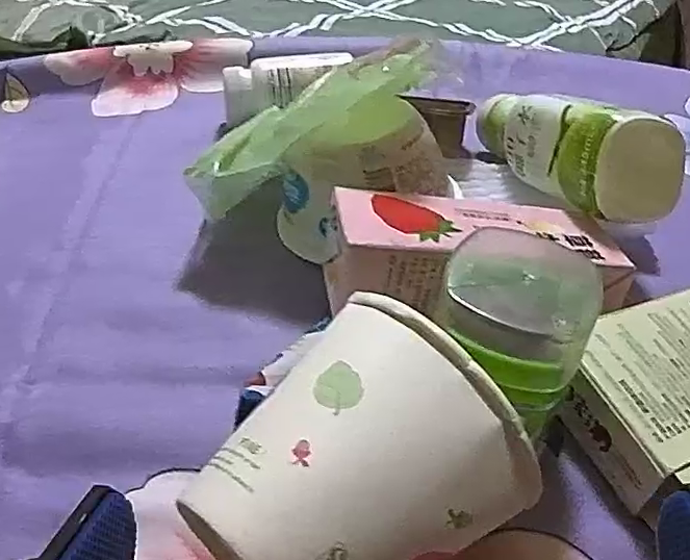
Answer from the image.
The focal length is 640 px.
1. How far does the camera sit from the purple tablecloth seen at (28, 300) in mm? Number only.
282
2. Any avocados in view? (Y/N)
N
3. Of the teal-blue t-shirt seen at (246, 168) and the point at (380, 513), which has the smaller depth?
not found
